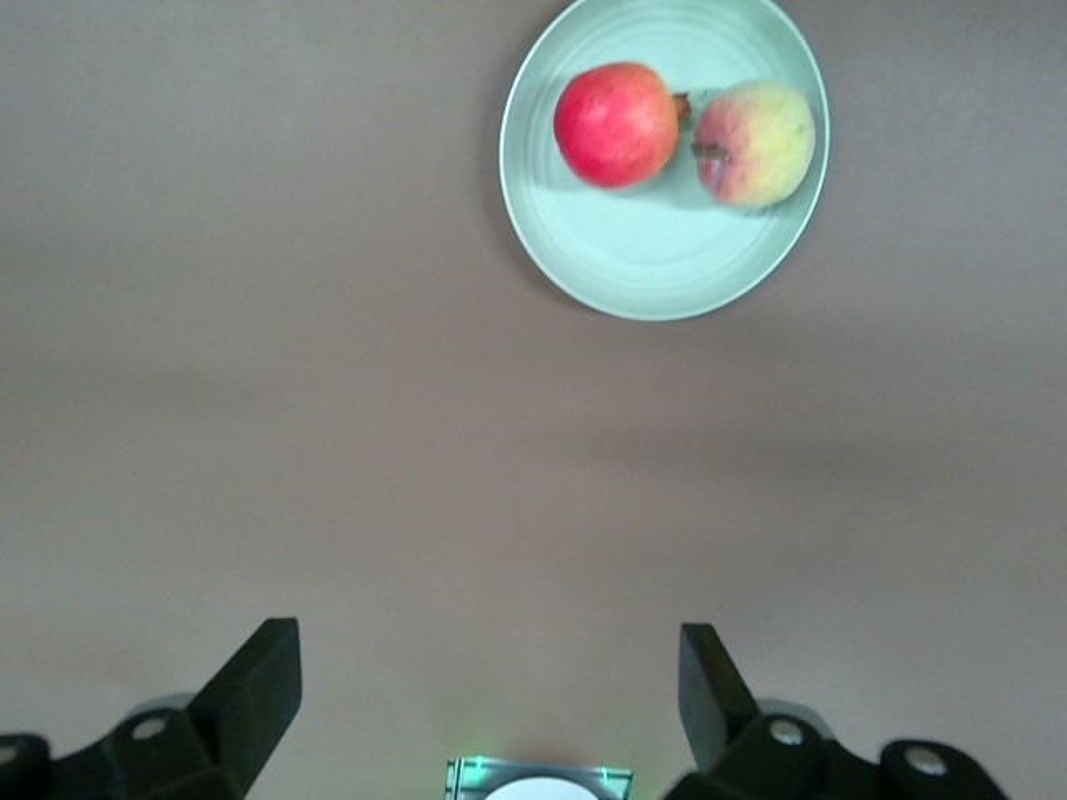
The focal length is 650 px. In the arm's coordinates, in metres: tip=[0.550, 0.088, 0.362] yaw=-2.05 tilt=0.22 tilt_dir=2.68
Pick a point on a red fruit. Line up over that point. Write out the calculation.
Red fruit: pixel (617, 112)
Going straight down, the gripper lands at: (516, 328)
Offset right in the picture ≈ 0.065 m
Offset up in the picture ≈ 0.148 m
Picture right, in the arm's axes = (cos(yaw), sin(yaw)) = (cos(-2.05), sin(-2.05)) = (-0.461, -0.887)
Picture up, in the arm's axes = (-sin(yaw), cos(yaw)) = (0.887, -0.461)
Move = offset right · picture right + offset up · picture up = 0.065 · (-0.461, -0.887) + 0.148 · (0.887, -0.461) = (0.101, -0.126) m
Target = tip + move = (0.550, 0.088) + (0.101, -0.126) = (0.651, -0.038) m
Length of the move = √(0.101² + (-0.126)²) = 0.161 m
Lined up already (within 0.02 m)? 0.161 ≥ 0.02, so no
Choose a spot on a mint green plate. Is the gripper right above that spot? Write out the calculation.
Mint green plate: pixel (646, 250)
Going straight down, the gripper lands at: (516, 328)
Offset right in the picture ≈ 0.098 m
Offset up in the picture ≈ 0.059 m
Picture right, in the arm's axes = (cos(yaw), sin(yaw)) = (cos(-2.05), sin(-2.05)) = (-0.461, -0.887)
Picture up, in the arm's axes = (-sin(yaw), cos(yaw)) = (0.887, -0.461)
Move = offset right · picture right + offset up · picture up = 0.098 · (-0.461, -0.887) + 0.059 · (0.887, -0.461) = (0.007, -0.114) m
Target = tip + move = (0.550, 0.088) + (0.007, -0.114) = (0.557, -0.026) m
Length of the move = √(0.007² + (-0.114)²) = 0.114 m
Lined up (within 0.02 m)? 0.114 ≥ 0.02, so no
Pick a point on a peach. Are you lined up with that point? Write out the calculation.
Peach: pixel (754, 137)
Going straight down, the gripper lands at: (516, 328)
Offset right in the picture ≈ 0.148 m
Offset up in the picture ≈ 0.133 m
Picture right, in the arm's axes = (cos(yaw), sin(yaw)) = (cos(-2.05), sin(-2.05)) = (-0.461, -0.887)
Picture up, in the arm's axes = (-sin(yaw), cos(yaw)) = (0.887, -0.461)
Move = offset right · picture right + offset up · picture up = 0.148 · (-0.461, -0.887) + 0.133 · (0.887, -0.461) = (0.050, -0.193) m
Target = tip + move = (0.550, 0.088) + (0.050, -0.193) = (0.600, -0.105) m
Length of the move = √(0.050² + (-0.193)²) = 0.199 m
Lined up (within 0.02 m)? 0.199 ≥ 0.02, so no
